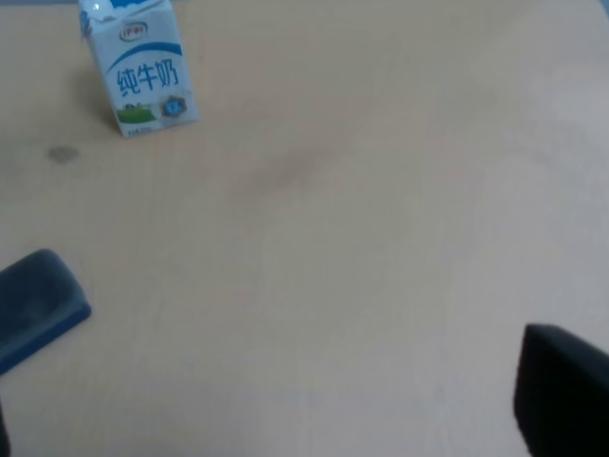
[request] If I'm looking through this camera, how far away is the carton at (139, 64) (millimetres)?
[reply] 475 millimetres
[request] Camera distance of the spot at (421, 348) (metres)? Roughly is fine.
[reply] 0.40 metres
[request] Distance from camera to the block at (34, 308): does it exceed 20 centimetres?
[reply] yes
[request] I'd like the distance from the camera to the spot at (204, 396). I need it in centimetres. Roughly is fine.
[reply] 38 centimetres
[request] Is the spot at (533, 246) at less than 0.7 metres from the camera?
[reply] yes
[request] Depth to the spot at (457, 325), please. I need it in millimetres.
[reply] 409 millimetres
